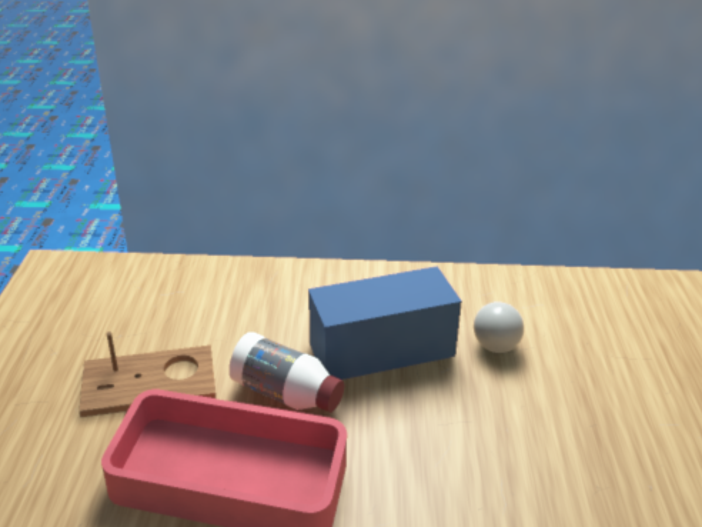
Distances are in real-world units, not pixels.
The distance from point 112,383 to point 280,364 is 17 centimeters.
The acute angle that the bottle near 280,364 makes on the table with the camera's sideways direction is 29°.
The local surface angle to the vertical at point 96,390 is 86°.
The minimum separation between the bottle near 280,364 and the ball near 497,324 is 15 centimeters.
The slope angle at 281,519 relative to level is 90°.
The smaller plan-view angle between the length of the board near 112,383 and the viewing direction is 77°.
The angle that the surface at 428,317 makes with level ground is 90°.
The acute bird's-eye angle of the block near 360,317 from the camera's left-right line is 18°.
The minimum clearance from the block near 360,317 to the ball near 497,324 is 2 centimeters.
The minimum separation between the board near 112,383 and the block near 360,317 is 10 centimeters.
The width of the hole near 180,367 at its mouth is 3 centimeters.
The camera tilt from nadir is 54°.
